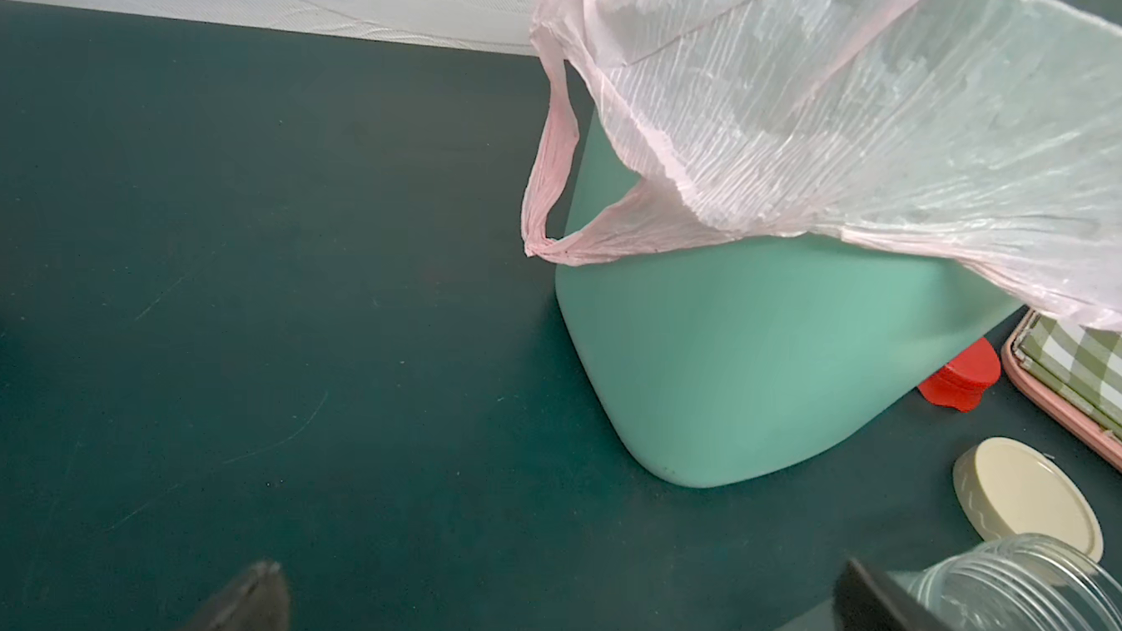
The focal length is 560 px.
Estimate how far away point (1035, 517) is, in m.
0.343
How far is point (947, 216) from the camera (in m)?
0.159
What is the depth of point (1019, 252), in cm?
16.6
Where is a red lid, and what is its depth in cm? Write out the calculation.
Pixel: (959, 382)
Edges: (937, 404), (997, 357)
Span in the image = √((997 − 937)² + (404 − 357)²) = 76 px
Actual span ≈ 5.7 cm
Distance from the camera = focal length × actual span ÷ span in the image = 560 × 5.7 ÷ 76 = 42.0 cm
